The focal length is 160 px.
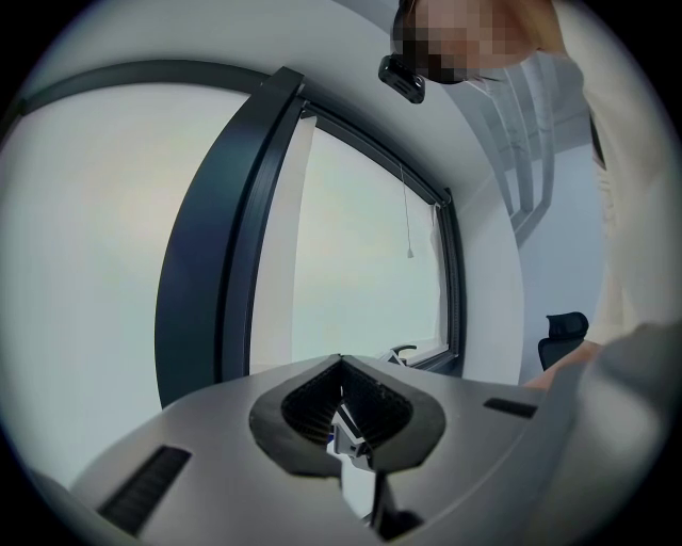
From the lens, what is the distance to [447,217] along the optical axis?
71.6cm

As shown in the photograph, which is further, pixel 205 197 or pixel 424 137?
pixel 424 137

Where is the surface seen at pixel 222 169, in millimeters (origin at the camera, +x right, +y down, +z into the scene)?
(-176, -158, 182)

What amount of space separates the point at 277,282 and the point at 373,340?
308 millimetres

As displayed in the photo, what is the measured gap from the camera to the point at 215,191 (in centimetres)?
17.7

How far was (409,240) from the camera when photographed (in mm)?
592

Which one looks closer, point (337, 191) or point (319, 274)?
point (319, 274)

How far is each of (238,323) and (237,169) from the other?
231mm

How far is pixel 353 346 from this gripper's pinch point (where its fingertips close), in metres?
0.32

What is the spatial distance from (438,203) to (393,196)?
318 millimetres

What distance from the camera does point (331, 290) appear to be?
0.39 m

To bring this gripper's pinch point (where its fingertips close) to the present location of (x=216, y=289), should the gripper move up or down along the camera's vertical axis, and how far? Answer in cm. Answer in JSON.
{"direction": "up", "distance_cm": 3.5}

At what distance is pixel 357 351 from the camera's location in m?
0.40

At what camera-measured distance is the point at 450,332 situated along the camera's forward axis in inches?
24.66

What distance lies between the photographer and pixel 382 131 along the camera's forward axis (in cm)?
45.5

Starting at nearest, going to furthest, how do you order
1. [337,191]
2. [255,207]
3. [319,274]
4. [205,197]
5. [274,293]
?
[205,197]
[255,207]
[274,293]
[319,274]
[337,191]

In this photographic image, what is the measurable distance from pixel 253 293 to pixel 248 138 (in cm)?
27.1

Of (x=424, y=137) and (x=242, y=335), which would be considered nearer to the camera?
(x=242, y=335)

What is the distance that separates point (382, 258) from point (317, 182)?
0.29m

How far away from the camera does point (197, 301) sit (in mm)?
156

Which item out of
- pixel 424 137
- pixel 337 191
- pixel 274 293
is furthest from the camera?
pixel 424 137

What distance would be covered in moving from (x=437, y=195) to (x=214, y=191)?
2.822 ft

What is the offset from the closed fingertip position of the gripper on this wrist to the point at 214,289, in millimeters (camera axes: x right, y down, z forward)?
(-164, -35, 60)

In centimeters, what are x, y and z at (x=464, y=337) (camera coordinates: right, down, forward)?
(56.7, 29.0, 60.3)

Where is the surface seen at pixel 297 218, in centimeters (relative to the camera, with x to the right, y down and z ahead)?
(-9.9, -13.2, 35.8)

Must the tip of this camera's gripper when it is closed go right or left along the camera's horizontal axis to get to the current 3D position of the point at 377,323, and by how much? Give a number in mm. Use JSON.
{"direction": "right", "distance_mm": 101}

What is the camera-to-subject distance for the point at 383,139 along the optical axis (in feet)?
1.49
